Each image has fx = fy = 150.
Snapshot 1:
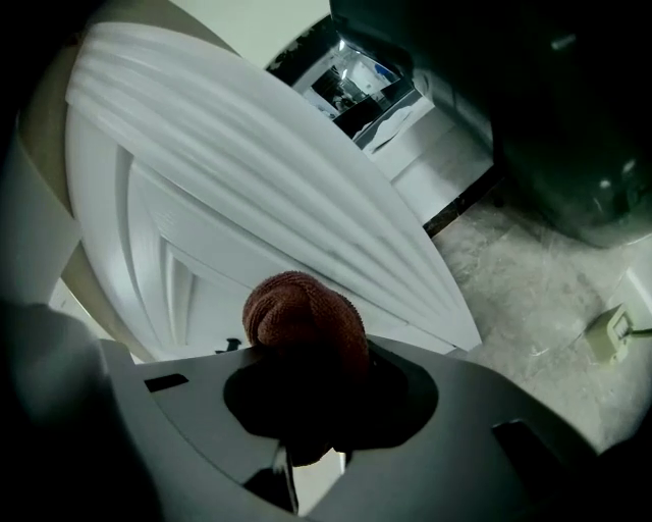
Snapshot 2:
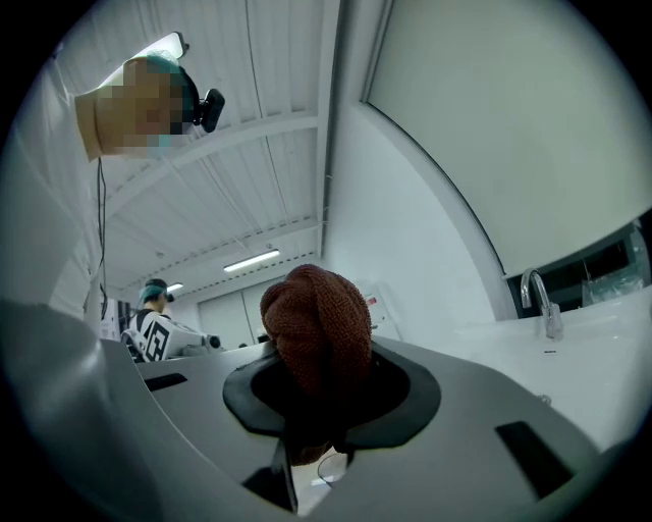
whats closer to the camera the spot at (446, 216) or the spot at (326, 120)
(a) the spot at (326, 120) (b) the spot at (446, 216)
(b)
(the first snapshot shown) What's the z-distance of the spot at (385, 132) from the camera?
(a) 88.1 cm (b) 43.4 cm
(b)
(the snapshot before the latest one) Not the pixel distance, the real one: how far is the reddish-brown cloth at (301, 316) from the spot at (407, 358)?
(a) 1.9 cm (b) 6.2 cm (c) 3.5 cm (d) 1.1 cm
(b)
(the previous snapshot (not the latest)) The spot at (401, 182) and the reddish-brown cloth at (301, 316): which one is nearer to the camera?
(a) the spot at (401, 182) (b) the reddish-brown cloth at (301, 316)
(b)
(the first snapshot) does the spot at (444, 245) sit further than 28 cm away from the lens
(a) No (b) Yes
(b)
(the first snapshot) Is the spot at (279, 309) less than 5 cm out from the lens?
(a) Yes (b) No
(b)
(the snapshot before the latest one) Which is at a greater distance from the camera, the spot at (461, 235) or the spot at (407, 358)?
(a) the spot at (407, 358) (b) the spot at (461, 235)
(b)
